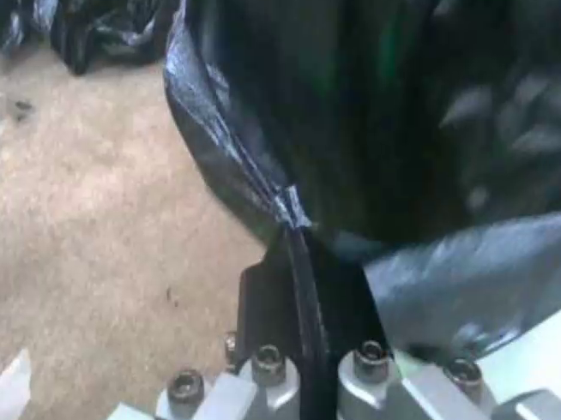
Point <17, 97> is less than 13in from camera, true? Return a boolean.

false

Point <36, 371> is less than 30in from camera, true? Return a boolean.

true

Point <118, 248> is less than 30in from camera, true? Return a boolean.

true

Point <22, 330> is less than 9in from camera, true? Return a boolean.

false

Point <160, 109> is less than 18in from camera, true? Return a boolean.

false

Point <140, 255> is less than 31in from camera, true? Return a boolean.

true

